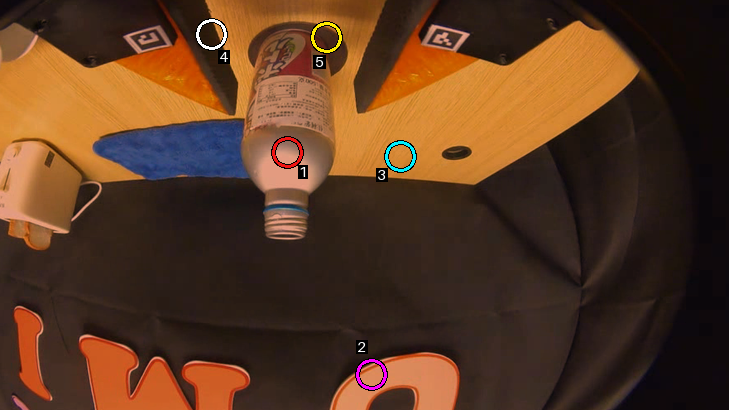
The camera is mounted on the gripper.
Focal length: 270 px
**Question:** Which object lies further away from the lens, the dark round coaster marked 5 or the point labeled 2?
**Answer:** The point labeled 2.

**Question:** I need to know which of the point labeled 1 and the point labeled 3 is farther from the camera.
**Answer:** The point labeled 3.

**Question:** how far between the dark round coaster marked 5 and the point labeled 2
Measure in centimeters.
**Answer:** 54.2cm.

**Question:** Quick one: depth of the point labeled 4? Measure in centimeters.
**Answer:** 8.3cm.

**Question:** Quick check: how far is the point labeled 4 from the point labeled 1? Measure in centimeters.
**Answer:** 8.3cm.

